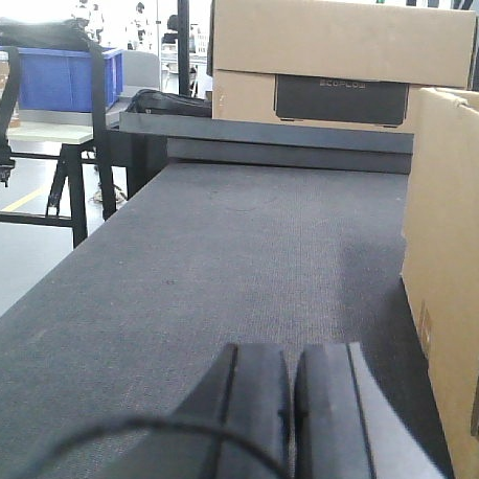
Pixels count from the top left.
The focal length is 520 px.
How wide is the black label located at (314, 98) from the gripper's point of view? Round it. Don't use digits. Seven centimetres.
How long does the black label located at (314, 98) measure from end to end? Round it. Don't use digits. Twenty-four centimetres.
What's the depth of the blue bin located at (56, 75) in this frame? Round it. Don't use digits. One hundred twenty-eight centimetres.
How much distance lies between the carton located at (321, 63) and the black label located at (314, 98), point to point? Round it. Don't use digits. Six centimetres.
